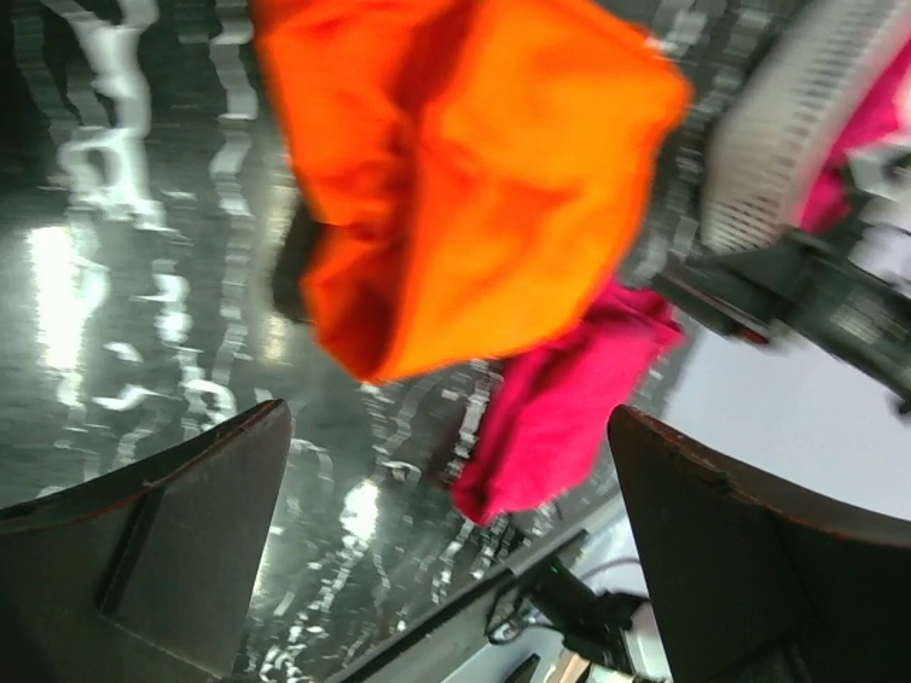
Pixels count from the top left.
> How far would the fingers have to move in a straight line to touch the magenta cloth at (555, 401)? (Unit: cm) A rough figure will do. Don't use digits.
Thirty centimetres.
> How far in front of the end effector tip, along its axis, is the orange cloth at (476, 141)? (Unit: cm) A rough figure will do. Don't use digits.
Fourteen centimetres.
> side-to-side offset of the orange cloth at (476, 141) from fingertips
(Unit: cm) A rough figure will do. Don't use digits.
Right by one centimetre.
